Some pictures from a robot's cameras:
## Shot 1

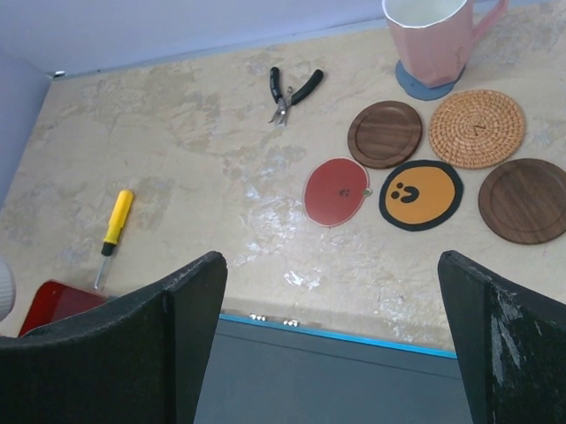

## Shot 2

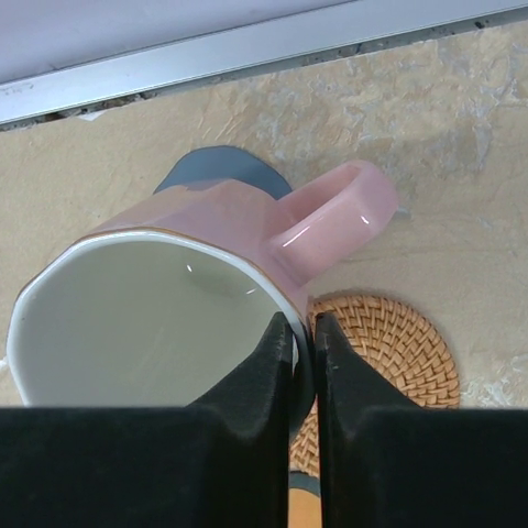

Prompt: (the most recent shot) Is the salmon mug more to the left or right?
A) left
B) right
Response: A) left

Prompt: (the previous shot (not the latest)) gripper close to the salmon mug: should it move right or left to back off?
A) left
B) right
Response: A) left

